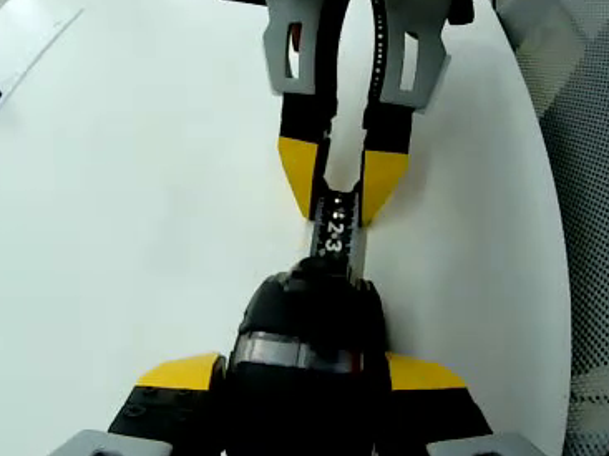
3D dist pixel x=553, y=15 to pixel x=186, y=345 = 0.399 meters
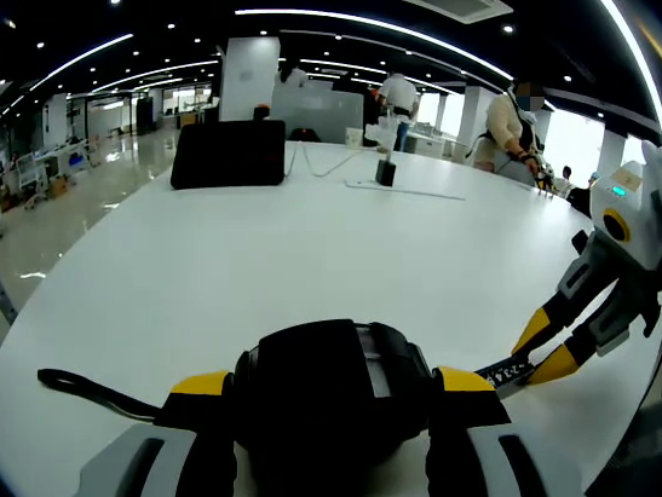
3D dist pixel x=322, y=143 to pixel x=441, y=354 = 1.007 meters
